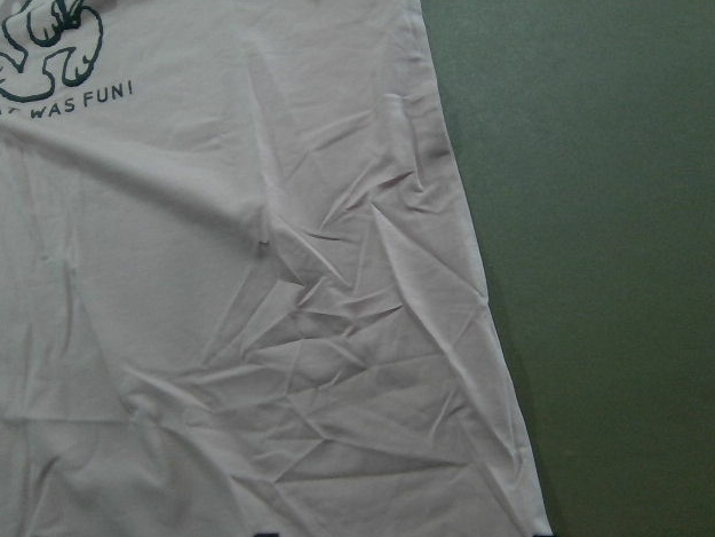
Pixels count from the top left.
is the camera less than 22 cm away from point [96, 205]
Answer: no
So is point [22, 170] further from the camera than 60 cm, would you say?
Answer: no
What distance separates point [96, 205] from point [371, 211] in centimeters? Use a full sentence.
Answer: The distance from point [96, 205] to point [371, 211] is 16.1 cm.
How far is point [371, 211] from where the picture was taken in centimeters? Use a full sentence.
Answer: Measured from the camera, point [371, 211] is 27.7 cm away.
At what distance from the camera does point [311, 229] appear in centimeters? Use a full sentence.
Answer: The estimated depth of point [311, 229] from the camera is 28.0 cm.
